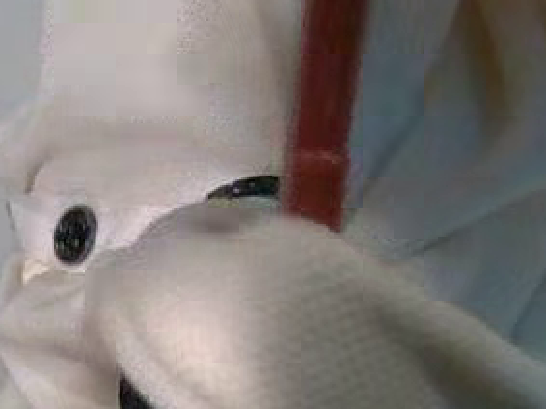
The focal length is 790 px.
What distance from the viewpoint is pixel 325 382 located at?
57 millimetres

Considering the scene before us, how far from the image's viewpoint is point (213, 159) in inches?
4.25

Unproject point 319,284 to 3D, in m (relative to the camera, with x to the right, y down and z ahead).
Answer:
(0.003, 0.006, 0.059)

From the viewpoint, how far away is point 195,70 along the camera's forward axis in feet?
0.39

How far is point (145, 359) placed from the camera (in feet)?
0.20

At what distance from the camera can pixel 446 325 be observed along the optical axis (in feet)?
0.20

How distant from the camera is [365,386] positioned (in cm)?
5.8

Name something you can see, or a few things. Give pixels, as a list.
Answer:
- dark button [74,234]
- thin red bar [330,41]

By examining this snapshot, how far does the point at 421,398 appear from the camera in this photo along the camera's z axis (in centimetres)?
5.9

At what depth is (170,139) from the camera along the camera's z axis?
0.379 ft
